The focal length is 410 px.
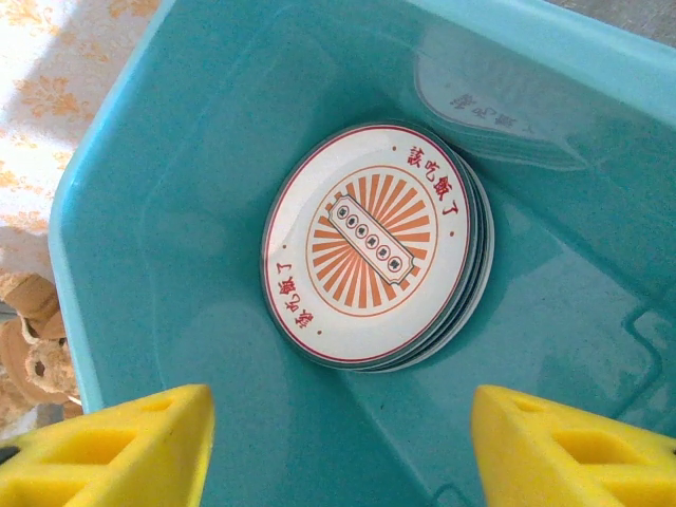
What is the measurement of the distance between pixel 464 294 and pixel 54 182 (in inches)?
19.52

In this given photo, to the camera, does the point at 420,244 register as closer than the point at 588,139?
No

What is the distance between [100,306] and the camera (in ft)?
0.724

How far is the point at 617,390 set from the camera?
0.222 m

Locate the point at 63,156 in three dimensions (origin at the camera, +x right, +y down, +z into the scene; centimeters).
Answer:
(-31.5, -10.5, 46.3)

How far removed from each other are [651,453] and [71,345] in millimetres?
230

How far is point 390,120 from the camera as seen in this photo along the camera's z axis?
0.295 m

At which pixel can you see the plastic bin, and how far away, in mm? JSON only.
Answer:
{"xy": [158, 211], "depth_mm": 292}

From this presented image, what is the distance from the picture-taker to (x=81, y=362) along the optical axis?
19.4 cm

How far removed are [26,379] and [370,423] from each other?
0.430m

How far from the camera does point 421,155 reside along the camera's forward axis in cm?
28.1

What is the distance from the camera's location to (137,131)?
0.258m

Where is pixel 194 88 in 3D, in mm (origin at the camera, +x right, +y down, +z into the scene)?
(-94, -103, 260)

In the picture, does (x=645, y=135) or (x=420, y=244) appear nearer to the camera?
(x=645, y=135)

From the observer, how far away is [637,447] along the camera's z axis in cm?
6.5

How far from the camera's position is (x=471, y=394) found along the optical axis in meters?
0.266

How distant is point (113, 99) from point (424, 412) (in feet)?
0.922

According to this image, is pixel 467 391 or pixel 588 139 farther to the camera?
pixel 467 391

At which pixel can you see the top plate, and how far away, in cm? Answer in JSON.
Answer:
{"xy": [370, 245], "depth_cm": 30.1}
